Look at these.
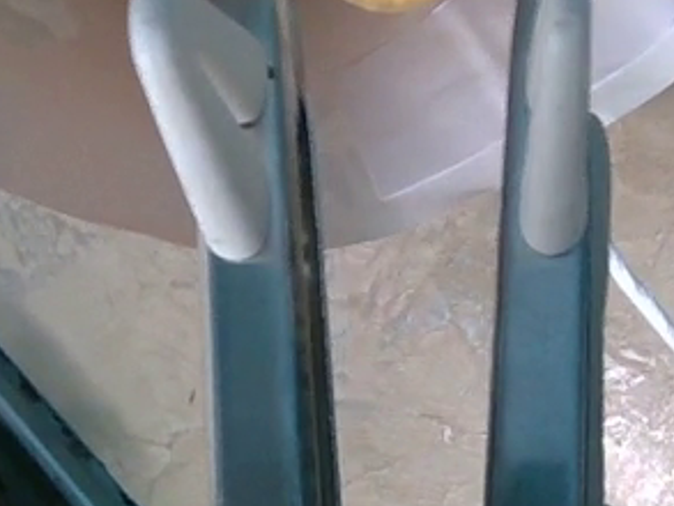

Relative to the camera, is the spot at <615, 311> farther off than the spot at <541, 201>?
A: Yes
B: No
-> A
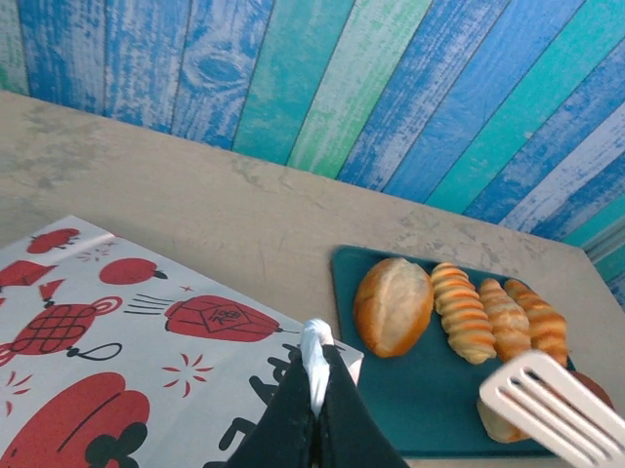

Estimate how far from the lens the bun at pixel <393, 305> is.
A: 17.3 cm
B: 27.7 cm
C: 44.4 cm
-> C
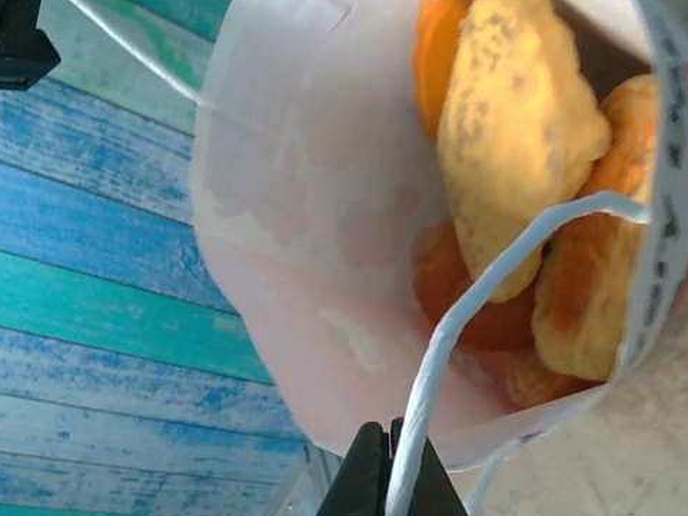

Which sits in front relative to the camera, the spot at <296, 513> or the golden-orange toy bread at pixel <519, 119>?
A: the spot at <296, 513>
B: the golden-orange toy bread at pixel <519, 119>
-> B
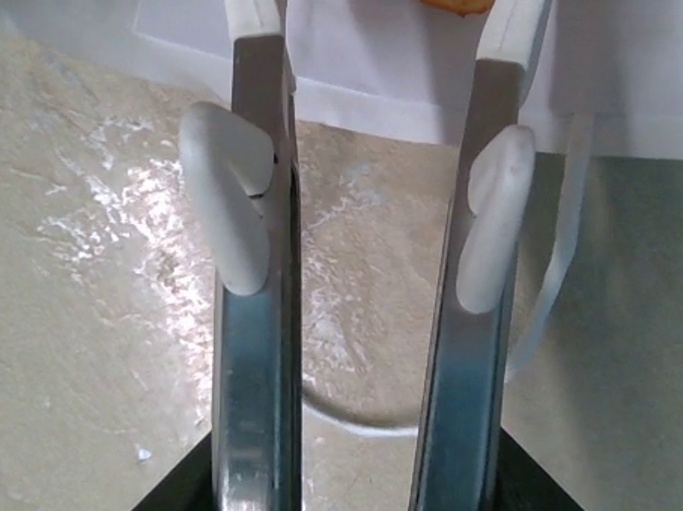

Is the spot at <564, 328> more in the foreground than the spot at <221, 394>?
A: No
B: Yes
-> A
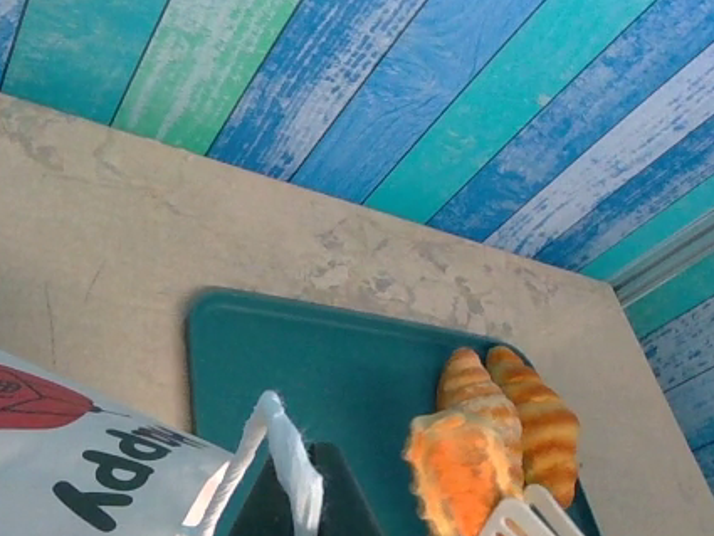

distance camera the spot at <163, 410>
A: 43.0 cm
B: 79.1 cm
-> A
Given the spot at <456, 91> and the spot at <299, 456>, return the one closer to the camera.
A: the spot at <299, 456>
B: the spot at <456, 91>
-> A
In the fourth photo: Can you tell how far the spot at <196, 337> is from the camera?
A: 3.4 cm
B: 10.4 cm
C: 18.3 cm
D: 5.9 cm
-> C
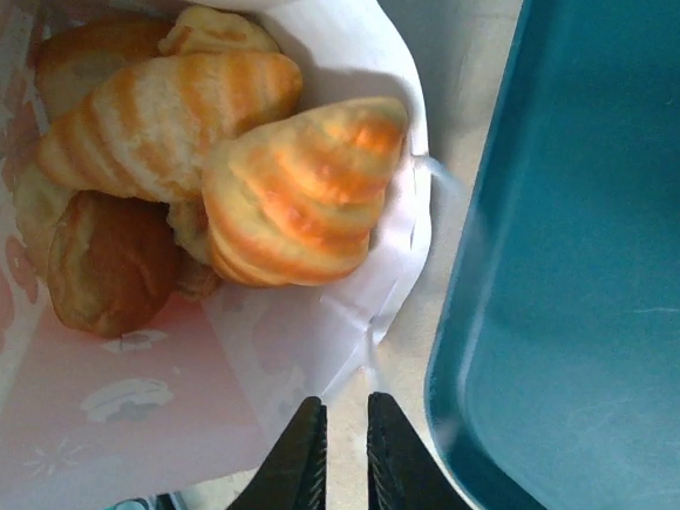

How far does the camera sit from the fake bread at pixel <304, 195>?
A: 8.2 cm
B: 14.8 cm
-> B
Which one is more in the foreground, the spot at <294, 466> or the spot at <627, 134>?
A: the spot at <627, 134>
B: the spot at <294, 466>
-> B
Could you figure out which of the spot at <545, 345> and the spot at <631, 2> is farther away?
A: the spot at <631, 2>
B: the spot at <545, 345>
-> B
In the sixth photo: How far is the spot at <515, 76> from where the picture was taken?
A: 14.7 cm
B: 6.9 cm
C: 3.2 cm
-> A
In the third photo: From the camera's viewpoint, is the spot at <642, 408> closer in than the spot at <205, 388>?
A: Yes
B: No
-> A
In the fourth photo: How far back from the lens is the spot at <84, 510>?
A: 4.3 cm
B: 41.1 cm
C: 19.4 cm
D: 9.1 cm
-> C
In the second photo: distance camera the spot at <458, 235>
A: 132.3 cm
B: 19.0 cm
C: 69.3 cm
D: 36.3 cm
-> C
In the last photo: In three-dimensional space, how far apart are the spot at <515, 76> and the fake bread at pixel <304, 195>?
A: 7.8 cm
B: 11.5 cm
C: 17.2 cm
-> A
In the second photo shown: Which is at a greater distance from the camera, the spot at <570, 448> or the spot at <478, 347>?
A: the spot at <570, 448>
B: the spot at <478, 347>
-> B
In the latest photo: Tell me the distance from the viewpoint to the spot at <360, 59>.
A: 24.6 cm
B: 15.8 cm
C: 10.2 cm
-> B
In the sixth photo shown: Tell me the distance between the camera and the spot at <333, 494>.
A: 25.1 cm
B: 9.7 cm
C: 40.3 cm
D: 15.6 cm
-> A
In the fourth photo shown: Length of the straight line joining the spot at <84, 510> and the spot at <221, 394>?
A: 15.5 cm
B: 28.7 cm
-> A
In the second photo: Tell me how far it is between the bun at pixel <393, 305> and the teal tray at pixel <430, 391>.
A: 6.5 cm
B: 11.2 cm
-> B
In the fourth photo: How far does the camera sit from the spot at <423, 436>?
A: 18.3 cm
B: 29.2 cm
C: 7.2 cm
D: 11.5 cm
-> C
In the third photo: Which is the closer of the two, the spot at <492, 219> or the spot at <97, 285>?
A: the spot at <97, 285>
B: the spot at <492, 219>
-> B
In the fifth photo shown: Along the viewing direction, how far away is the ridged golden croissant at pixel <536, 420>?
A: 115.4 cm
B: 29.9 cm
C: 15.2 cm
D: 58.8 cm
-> D
